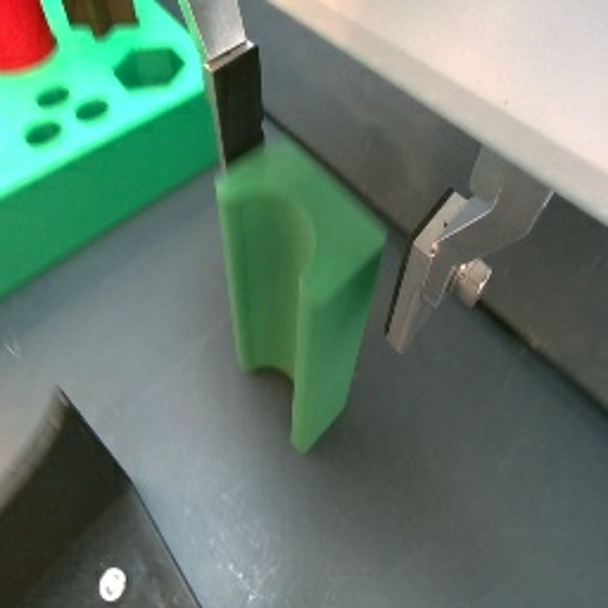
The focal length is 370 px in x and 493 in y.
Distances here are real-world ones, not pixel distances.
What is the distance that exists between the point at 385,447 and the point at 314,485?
4.2 cm

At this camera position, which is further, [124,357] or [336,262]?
[124,357]

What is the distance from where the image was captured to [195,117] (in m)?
0.269

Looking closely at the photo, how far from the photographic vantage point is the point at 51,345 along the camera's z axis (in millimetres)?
220

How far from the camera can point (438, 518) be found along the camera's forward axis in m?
0.183

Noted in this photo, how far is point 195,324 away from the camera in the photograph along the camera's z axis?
23.1 cm

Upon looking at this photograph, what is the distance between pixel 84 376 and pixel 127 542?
0.081m

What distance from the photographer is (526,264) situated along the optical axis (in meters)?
0.223

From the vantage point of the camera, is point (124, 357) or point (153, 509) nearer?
point (153, 509)

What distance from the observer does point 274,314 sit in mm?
185

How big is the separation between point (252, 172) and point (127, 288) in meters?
0.139

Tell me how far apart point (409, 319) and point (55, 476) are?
136 millimetres

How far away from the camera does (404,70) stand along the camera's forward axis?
7.5 cm

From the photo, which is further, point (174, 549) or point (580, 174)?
point (174, 549)

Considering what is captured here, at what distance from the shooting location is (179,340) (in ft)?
0.739

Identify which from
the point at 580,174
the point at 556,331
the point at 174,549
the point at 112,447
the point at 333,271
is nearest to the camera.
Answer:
the point at 580,174

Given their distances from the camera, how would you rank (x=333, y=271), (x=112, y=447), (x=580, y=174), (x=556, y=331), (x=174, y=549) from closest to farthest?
(x=580, y=174)
(x=333, y=271)
(x=174, y=549)
(x=112, y=447)
(x=556, y=331)

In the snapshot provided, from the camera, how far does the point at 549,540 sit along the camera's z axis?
0.591 feet

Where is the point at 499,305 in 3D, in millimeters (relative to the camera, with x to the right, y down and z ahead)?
(127, 1, 231)

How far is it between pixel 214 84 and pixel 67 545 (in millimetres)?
160

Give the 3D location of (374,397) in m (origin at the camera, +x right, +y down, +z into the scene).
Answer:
(0.044, 0.040, 0.212)

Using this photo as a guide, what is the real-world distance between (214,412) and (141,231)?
12.3 centimetres

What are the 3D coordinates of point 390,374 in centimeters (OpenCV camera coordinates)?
(5.5, 3.1, 21.9)
